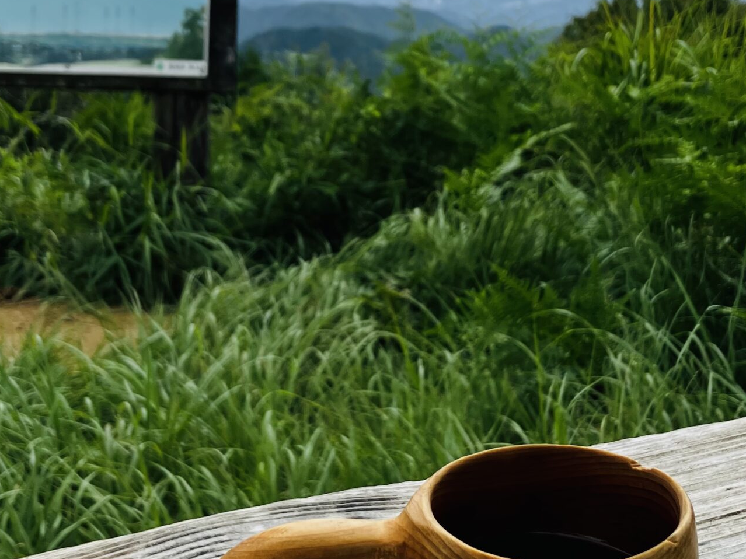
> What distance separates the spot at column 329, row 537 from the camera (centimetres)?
41.6 cm
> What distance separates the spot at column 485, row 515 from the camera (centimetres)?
45.4 cm
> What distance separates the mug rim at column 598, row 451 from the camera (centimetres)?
45.3 cm
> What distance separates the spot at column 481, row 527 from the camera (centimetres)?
45.3 cm
